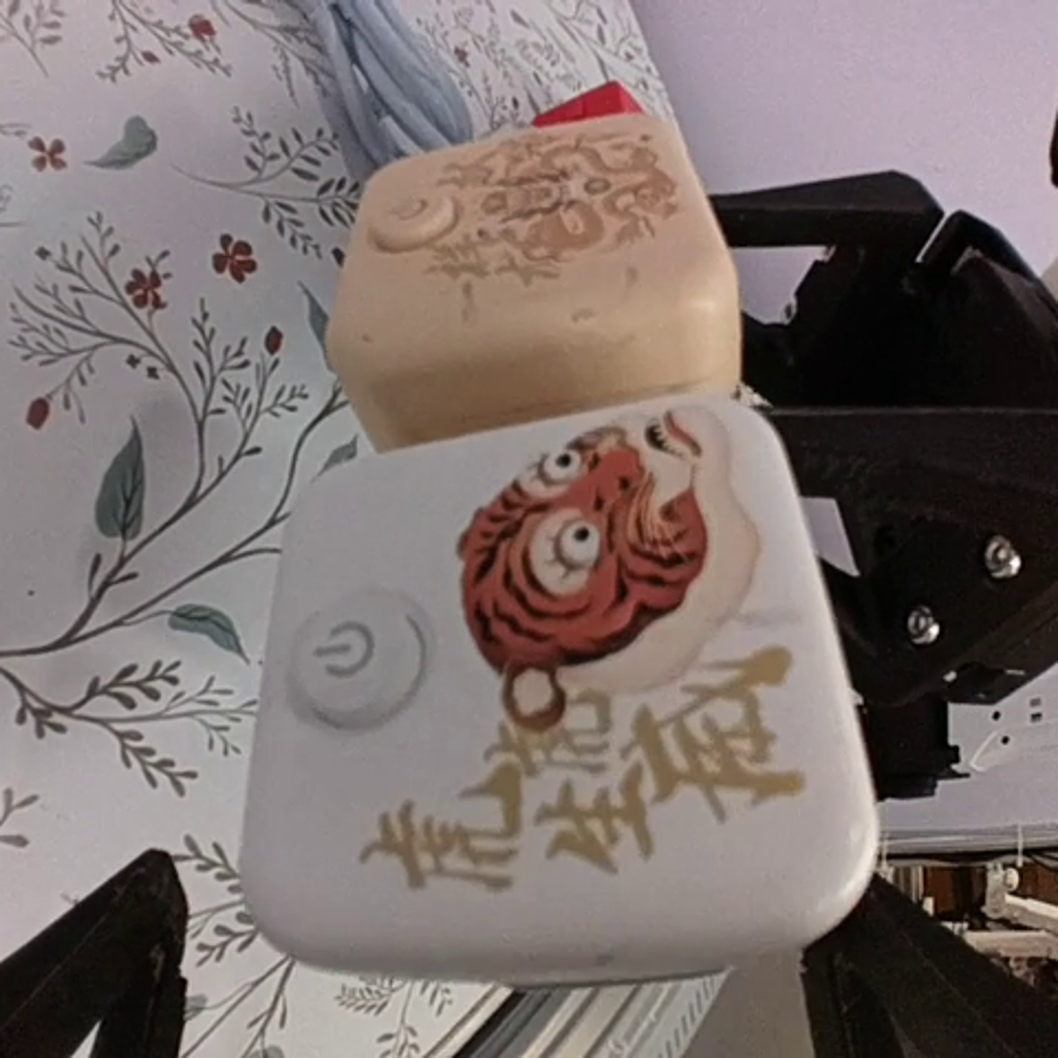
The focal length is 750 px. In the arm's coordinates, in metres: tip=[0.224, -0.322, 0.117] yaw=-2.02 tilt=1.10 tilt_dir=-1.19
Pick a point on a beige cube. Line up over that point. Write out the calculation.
Beige cube: at (536, 274)
Spot straight below the gripper: (116, 812)
Error right in the image ≈ -0.016 m, after correcting for the viewing angle (in raw pixels, the point is right of the landing spot)
Error up in the image ≈ 0.080 m
Image right, in the arm's axes = (cos(yaw), sin(yaw)) = (cos(-2.02), sin(-2.02)) = (-0.434, -0.901)
Image up, in the arm's axes = (-sin(yaw), cos(yaw)) = (0.901, -0.434)
Move = error right × image right + error up × image up = -0.016 × (-0.434, -0.901) + 0.080 × (0.901, -0.434) = (0.079, -0.020) m
Target = tip + move = (0.224, -0.322) + (0.079, -0.020) = (0.303, -0.342) m
Length of the move = √(0.079² + (-0.020)²) = 0.081 m
Lined up before the move (within 0.02 m)? 0.081 ≥ 0.02, so no
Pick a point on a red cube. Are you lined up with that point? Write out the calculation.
Red cube: at (611, 98)
Spot straight below the gripper: (116, 812)
Error right in the image ≈ 0.175 m
Error up in the image ≈ 0.341 m
Image right, in the arm's axes = (cos(yaw), sin(yaw)) = (cos(-2.02), sin(-2.02)) = (-0.434, -0.901)
Image up, in the arm's axes = (-sin(yaw), cos(yaw)) = (0.901, -0.434)
Move = error right × image right + error up × image up = 0.175 × (-0.434, -0.901) + 0.341 × (0.901, -0.434) = (0.231, -0.306) m
Target = tip + move = (0.224, -0.322) + (0.231, -0.306) = (0.455, -0.628) m
Length of the move = √(0.231² + (-0.306)²) = 0.383 m
Lined up (within 0.02 m)? 0.383 ≥ 0.02, so no
